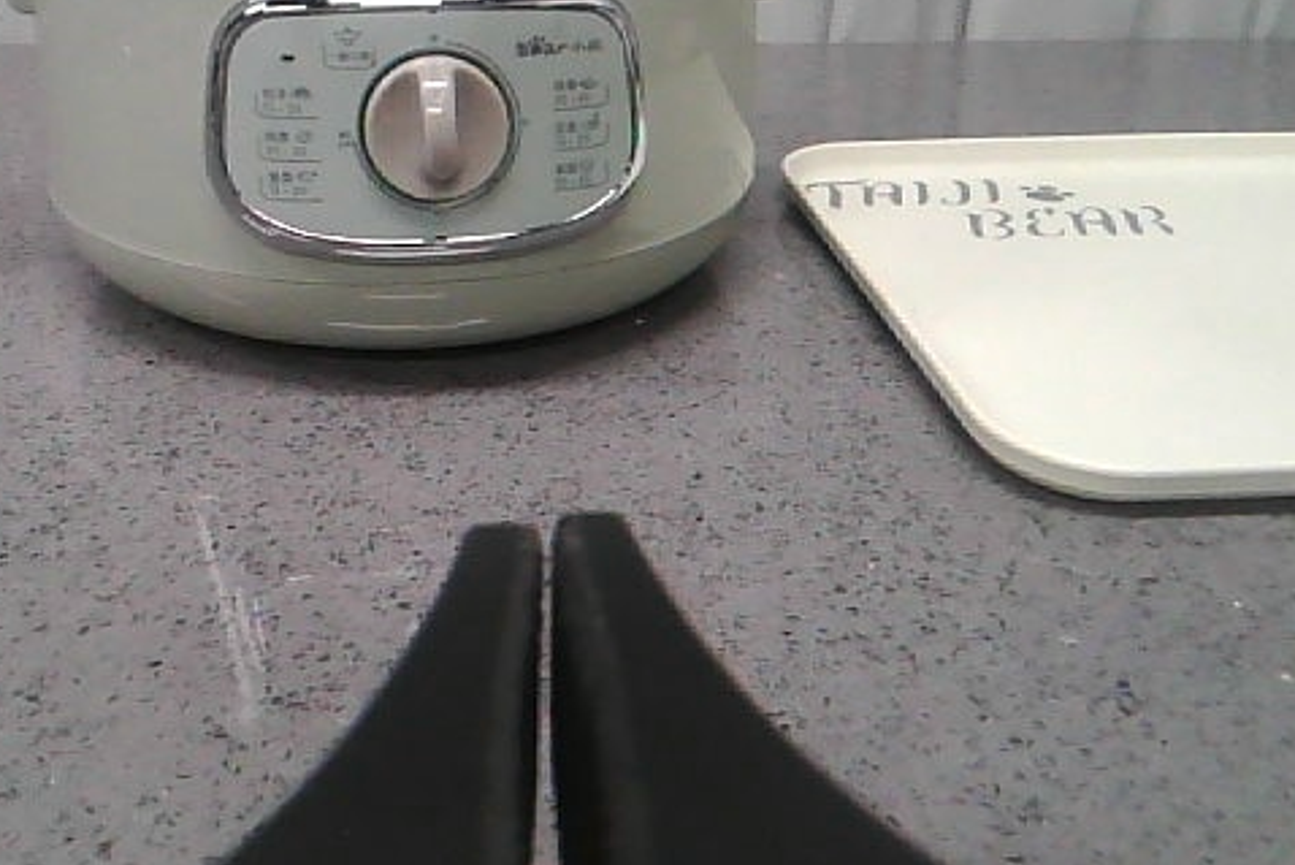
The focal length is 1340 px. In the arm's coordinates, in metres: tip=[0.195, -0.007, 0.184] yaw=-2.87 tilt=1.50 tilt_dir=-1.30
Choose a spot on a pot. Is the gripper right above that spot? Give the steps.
Pot: at (388, 90)
Going straight down, the gripper lands: below the image
Error right in the image ≈ -0.032 m
Error up in the image ≈ 0.238 m
Image right, in the arm's axes = (cos(yaw), sin(yaw)) = (cos(-2.87), sin(-2.87)) = (-0.963, -0.268)
Image up, in the arm's axes = (-sin(yaw), cos(yaw)) = (0.268, -0.963)
Move = error right × image right + error up × image up = -0.032 × (-0.963, -0.268) + 0.238 × (0.268, -0.963) = (0.095, -0.221) m
Target = tip + move = (0.195, -0.007) + (0.095, -0.221) = (0.290, -0.228) m
Distance to move = √(0.095² + (-0.221)²) = 0.241 m
Lined up (within 0.02 m)? 0.241 ≥ 0.02, so no
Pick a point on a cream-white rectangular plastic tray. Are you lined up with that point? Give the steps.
Cream-white rectangular plastic tray: at (1152, 315)
Going straight down, the gripper lands: below the image
Error right in the image ≈ 0.209 m
Error up in the image ≈ 0.288 m
Image right, in the arm's axes = (cos(yaw), sin(yaw)) = (cos(-2.87), sin(-2.87)) = (-0.963, -0.268)
Image up, in the arm's axes = (-sin(yaw), cos(yaw)) = (0.268, -0.963)
Move = error right × image right + error up × image up = 0.209 × (-0.963, -0.268) + 0.288 × (0.268, -0.963) = (-0.124, -0.333) m
Target = tip + move = (0.195, -0.007) + (-0.124, -0.333) = (0.071, -0.340) m
Distance to move = √((-0.124)² + (-0.333)²) = 0.355 m
Lined up (within 0.02 m)? 0.355 ≥ 0.02, so no
